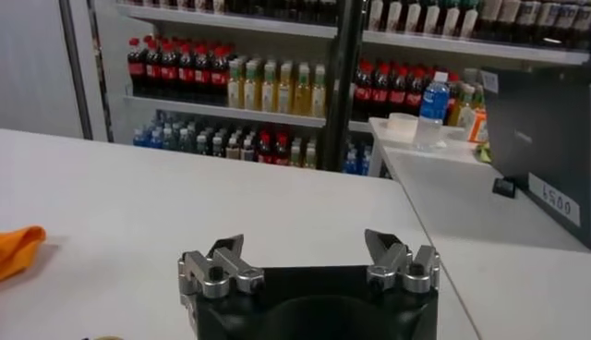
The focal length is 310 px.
Distance of pixel column 238, row 91 from the lens? Tell me briefly.
=> It's about 129 cm away.
Range to pixel column 163, row 58? Tell me briefly.
=> Maybe 127 cm.
Report the depth value at pixel column 214, row 45. Tell me briefly.
=> The camera is 130 cm from pixel column 214, row 45.
Tell me how far into the scene pixel column 286, row 239 sits, measured from the camera. Tell me briefly.
=> Maybe 41 cm.
Pixel column 214, row 45 and pixel column 559, row 149: distance? Tell me briefly.
=> approx 123 cm
